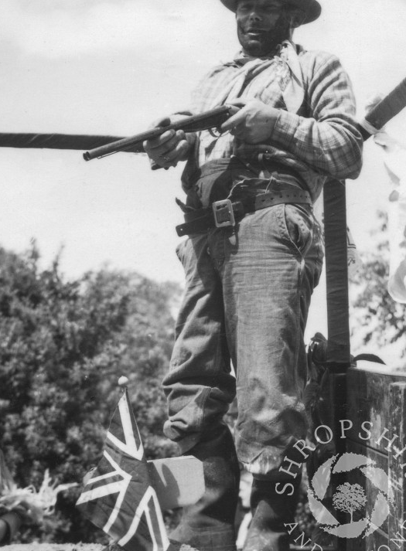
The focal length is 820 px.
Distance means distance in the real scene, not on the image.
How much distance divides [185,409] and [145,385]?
23.0ft

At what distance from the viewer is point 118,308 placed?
9451mm

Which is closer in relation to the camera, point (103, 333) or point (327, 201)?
point (327, 201)

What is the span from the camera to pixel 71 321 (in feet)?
28.8

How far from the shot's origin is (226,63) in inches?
118

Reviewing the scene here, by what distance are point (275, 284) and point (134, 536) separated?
2.80ft

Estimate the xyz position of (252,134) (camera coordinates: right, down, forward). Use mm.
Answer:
(155, -444, 2565)

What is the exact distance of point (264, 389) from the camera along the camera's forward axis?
2.43m

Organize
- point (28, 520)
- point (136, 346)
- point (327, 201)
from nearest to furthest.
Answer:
point (327, 201), point (28, 520), point (136, 346)

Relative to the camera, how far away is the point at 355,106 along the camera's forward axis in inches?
106

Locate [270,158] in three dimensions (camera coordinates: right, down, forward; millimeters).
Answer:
(219, -380, 2658)

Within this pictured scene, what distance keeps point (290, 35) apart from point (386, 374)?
130 centimetres

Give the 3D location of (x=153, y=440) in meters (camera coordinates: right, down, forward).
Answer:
(-0.53, 1.78, 8.80)

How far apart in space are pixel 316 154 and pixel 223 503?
45.5 inches

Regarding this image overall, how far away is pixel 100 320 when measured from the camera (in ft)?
30.3

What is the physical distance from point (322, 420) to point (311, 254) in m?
0.64

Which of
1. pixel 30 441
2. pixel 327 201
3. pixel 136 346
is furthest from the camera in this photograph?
pixel 136 346

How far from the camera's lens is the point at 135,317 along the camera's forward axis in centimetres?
1090

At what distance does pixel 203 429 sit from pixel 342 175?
933 millimetres

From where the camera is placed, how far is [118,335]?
9.34 metres

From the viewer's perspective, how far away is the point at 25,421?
805 centimetres

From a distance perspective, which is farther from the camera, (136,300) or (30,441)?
(136,300)

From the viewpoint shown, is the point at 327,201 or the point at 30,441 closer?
the point at 327,201
